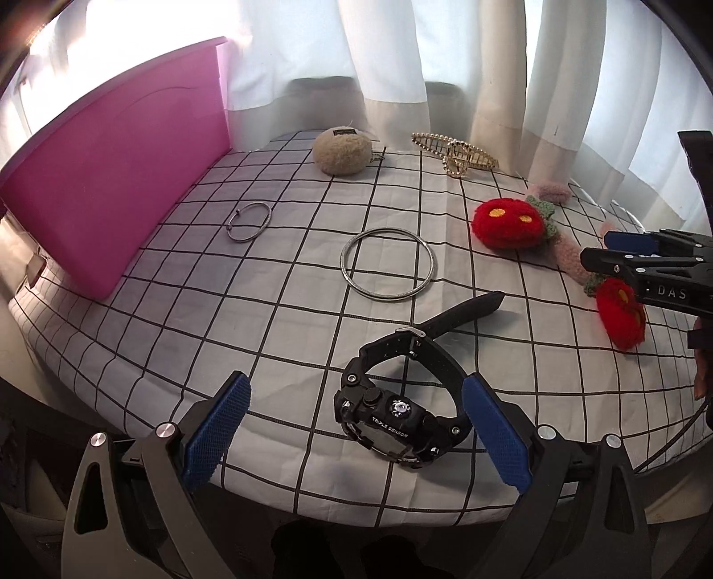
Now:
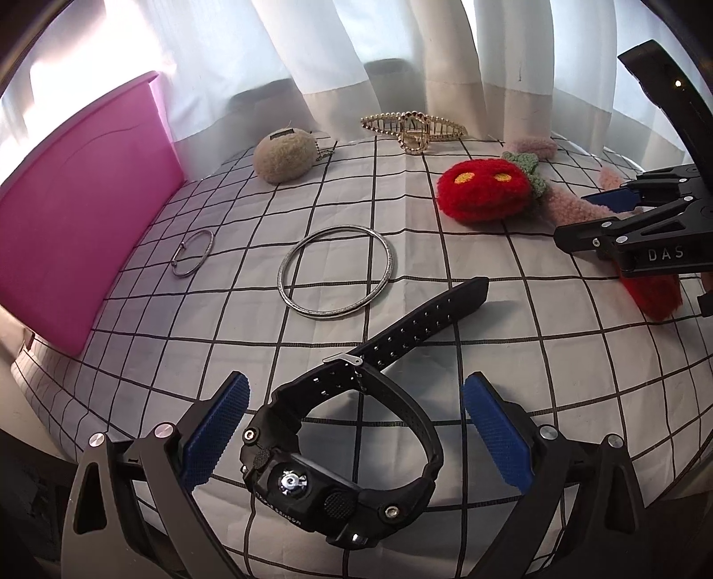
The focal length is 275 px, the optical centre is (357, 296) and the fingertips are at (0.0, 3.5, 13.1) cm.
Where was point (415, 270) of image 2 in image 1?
[450, 276]
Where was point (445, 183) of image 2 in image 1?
[482, 213]
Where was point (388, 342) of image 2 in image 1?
[436, 325]
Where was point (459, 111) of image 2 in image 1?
[497, 147]
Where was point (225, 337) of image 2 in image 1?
[289, 302]
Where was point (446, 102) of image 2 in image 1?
[488, 137]
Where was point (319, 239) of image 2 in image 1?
[374, 235]
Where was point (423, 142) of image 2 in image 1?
[462, 168]
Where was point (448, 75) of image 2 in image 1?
[496, 116]
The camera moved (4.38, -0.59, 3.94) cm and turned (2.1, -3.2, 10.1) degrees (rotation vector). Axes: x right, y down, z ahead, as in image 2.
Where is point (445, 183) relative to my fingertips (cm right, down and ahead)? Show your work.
In image 1: (482, 213)
Lens distortion: too large to triangulate
Depth by eye ~ 15.7 cm
Right of the camera ~ 5.5 cm
Down from the camera ~ -7.2 cm
From the fingertips = (right, down, depth) - fingertips = (5.5, -7.2, 15.7) - (0.0, 3.5, 13.1) = (5.5, -10.7, 2.6) cm
Would closing now pinch that exact spot? no
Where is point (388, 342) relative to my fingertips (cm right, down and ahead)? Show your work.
In image 1: (436, 325)
Lens distortion: small
With the camera's turn undone = (436, 325) rotated by (-2.1, 3.2, -10.1) degrees = (458, 320)
Parallax in x = 458 - 388 = 70 px
Pixels from centre = 458 - 357 = 101 px
Depth = (focal length * move right - pixels from centre * move ahead) / parallax = (275 * 4.38 - 101 * 3.94) / 70 = (1204.5 - 397.94) / 70 = 806.56 / 70 = 11.5 cm
Right of the camera = (x - centre x) * depth / focal length = (388 - 357) * 11.5 / 275 = 1.3 cm
Down from the camera = (y - centre y) * depth / focal length = (342 - 296) * 11.5 / 275 = 1.9 cm
From the fingertips = (right, down, depth) - fingertips = (1.3, 1.9, 11.5) - (0.0, 3.5, 13.1) = (1.3, -1.6, -1.6) cm
Would closing now pinch that exact spot? no
